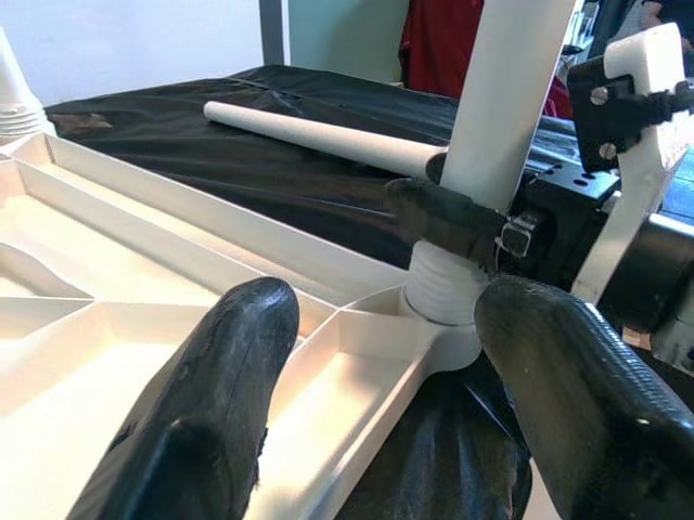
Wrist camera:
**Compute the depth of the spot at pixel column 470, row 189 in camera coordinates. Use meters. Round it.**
0.20 meters.

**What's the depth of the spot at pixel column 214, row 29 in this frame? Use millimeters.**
857 millimeters.

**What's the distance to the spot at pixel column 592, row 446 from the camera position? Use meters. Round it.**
0.06 meters.

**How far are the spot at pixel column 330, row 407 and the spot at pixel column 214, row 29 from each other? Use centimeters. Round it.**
86 centimeters.

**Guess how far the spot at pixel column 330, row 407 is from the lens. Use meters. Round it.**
0.21 meters.

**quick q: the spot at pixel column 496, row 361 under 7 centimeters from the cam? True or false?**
False.

